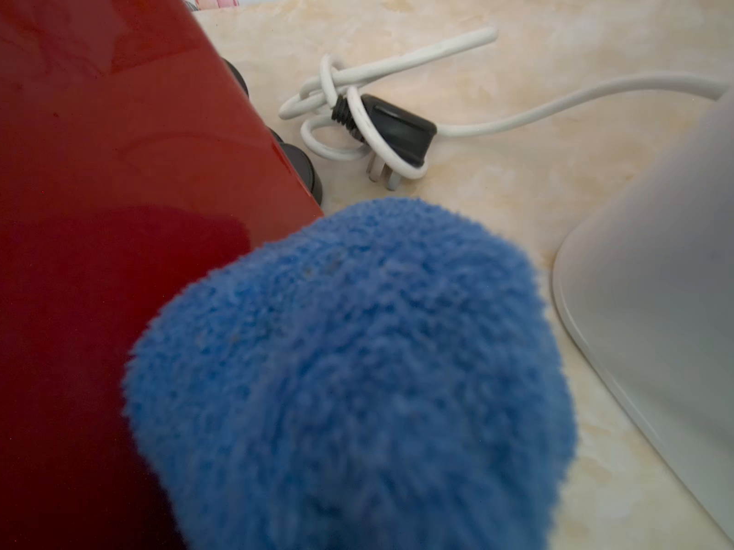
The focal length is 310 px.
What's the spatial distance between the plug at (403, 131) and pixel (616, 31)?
181 mm.
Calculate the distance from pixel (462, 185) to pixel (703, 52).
171 mm.
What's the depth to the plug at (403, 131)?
153 mm.
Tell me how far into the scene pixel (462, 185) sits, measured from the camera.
184 mm.
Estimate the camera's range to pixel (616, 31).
208 mm.
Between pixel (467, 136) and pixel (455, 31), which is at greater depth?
Pixel (455, 31).
